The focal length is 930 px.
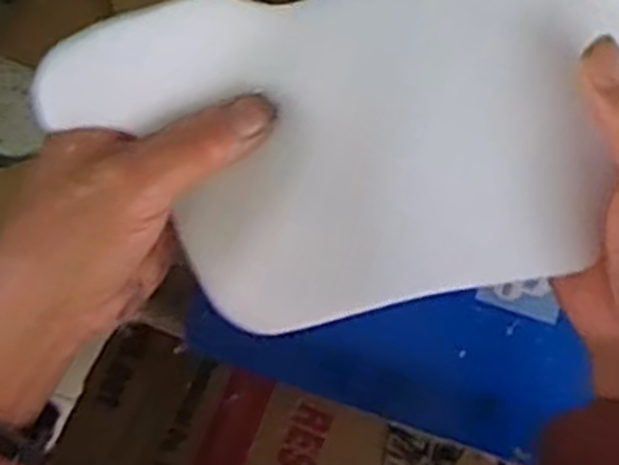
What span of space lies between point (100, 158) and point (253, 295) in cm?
7.8

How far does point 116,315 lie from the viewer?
0.36 meters

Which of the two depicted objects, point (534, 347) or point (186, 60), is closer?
point (186, 60)

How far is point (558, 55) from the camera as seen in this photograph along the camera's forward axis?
0.34 metres

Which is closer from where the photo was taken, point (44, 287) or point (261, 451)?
point (44, 287)

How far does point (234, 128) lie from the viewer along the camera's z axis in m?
0.35

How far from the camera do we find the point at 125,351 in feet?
2.00

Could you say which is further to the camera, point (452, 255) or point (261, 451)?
point (261, 451)

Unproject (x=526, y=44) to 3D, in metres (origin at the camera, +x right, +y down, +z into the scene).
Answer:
(0.080, -0.070, 0.343)

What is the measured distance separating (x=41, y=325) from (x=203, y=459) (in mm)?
259

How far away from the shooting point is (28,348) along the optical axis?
348mm

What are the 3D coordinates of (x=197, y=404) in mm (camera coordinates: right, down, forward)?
(-71, 108, 593)

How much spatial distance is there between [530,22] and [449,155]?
0.188 feet

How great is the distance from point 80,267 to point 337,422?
0.29 meters

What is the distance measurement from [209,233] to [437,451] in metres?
0.30

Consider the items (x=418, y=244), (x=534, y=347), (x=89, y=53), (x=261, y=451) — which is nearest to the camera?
(x=89, y=53)

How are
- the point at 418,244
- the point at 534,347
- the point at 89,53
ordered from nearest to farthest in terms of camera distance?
the point at 89,53
the point at 418,244
the point at 534,347

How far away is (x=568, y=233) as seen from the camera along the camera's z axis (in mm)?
359

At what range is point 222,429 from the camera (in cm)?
58.9

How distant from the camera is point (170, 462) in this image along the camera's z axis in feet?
1.88

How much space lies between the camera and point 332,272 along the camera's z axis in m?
0.36

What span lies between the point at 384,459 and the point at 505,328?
5.22 inches

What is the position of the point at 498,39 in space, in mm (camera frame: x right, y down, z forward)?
(70, -72, 343)
